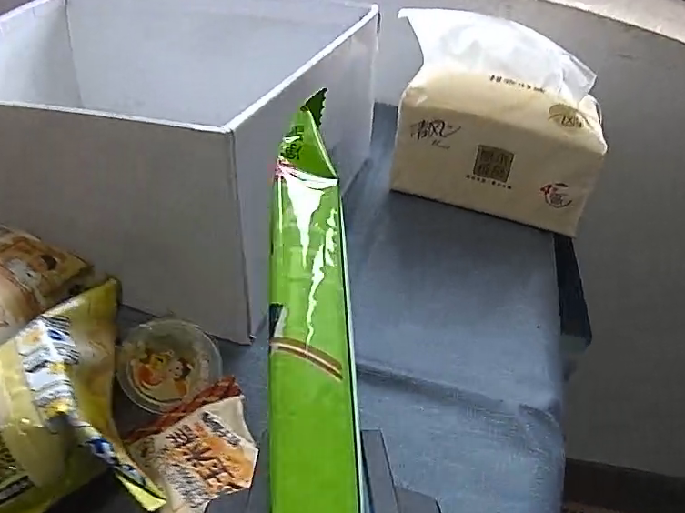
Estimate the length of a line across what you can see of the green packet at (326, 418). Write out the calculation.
Actual size ≈ 1.4 cm
Edges: (270, 420), (357, 417)
Apparent size = √((357 - 270)² + (420 - 417)²) = 87 px
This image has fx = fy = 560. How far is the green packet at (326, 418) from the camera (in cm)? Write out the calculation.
Depth = focal length · actual size / apparent size = 560 · 1.4 / 87 = 9.0 cm
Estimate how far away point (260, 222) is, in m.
0.251
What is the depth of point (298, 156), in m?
0.116
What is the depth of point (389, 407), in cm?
25.8
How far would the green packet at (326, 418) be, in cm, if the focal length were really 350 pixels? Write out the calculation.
Depth = focal length · actual size / apparent size = 350 · 1.4 / 87 = 5.6 cm
